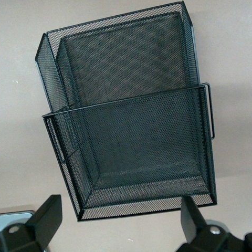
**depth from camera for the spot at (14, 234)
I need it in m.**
In this image, the depth of the spot at (14, 234) is roughly 0.104 meters.

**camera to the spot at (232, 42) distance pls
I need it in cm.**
From the lens, the spot at (232, 42) is about 39.4 centimeters away.

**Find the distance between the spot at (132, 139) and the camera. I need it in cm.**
In this image, the depth of the spot at (132, 139) is roughly 46.7 centimeters.

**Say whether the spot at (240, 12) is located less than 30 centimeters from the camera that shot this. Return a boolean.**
false

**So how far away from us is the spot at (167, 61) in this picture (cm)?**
The spot at (167, 61) appears at a camera distance of 41.7 centimeters.

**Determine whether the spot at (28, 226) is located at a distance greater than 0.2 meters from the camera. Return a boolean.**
false

